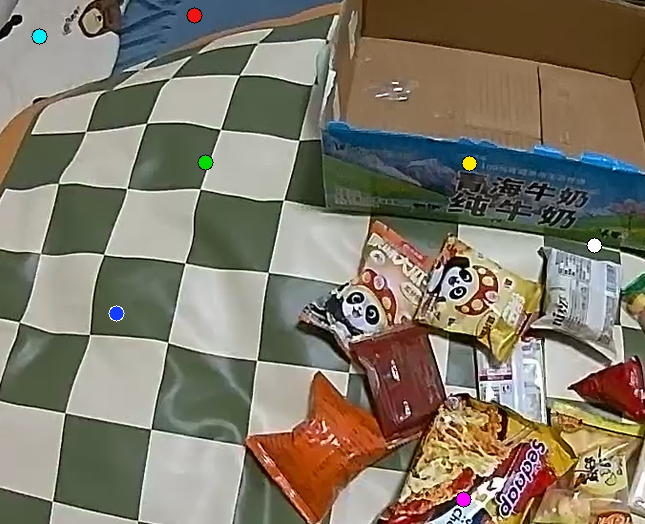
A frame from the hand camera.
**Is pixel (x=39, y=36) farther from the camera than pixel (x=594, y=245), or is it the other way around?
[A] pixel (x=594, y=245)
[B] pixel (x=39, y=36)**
B

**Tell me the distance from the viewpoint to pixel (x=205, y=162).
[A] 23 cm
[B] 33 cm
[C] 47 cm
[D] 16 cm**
C

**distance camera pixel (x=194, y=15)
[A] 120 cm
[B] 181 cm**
A

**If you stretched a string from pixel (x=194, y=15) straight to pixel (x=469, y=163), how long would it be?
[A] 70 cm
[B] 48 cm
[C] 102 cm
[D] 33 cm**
C

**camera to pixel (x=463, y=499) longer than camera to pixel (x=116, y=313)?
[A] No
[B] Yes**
A

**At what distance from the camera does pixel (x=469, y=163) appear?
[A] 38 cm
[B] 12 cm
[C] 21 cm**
A

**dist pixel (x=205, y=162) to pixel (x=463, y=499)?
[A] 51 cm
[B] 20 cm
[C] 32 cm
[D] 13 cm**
C

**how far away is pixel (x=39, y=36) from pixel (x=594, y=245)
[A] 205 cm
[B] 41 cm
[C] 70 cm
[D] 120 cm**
D

